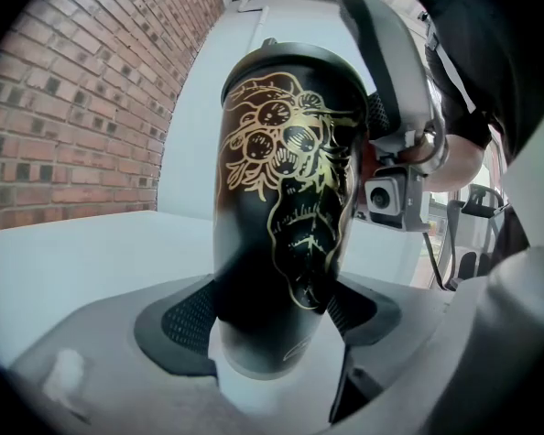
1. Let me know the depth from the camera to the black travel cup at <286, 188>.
2.3 in
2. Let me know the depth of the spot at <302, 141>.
2.2 in
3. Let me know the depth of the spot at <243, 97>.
2.3 in
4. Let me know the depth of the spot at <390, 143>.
3.0 in
